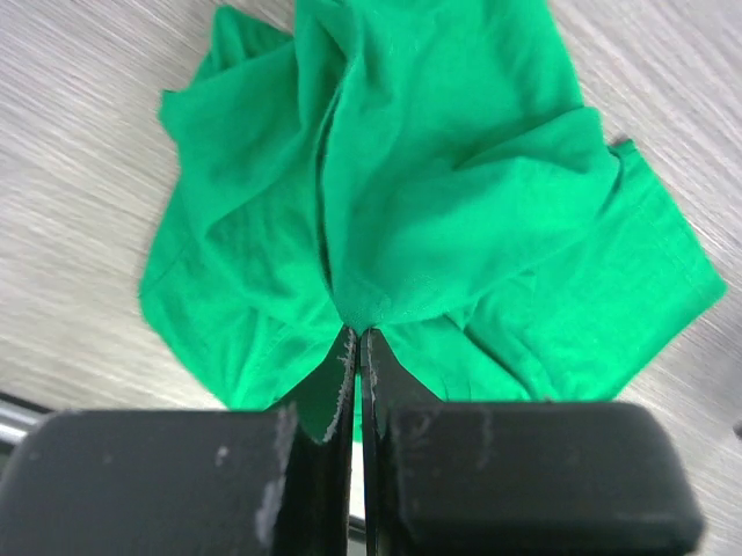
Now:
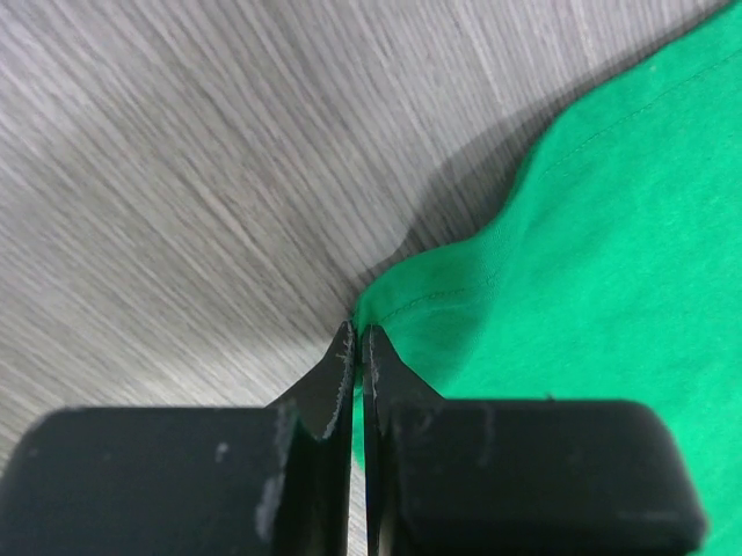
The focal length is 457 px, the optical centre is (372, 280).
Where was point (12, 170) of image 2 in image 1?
[68, 274]
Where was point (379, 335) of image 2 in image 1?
on the gripper
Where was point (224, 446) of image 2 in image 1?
on the gripper
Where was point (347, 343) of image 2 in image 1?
on the gripper
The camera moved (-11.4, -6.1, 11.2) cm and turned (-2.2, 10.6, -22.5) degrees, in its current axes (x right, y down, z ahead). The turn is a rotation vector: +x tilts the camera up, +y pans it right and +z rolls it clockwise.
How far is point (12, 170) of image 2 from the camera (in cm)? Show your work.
In image 1: (68, 274)
Lens distortion: small
With the camera's turn undone = (68, 274) rotated by (2.2, -10.6, 22.5) degrees = (-38, 101)
Disparity in y = 101 - 170 = -69 px
Pixels from centre = 101 - 280 = -179 px
Depth = (focal length * move down - pixels from centre * move ahead) / disparity = (457 * (-6.1) - (-179) * 11.2) / (-69) = (-2787.7 - (-2004.8)) / (-69) = -782.9 / (-69) = 11.3 cm
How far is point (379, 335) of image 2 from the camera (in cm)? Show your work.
In image 1: it moves with the camera, so can't triangulate
Depth by eye ~ 13.4 cm
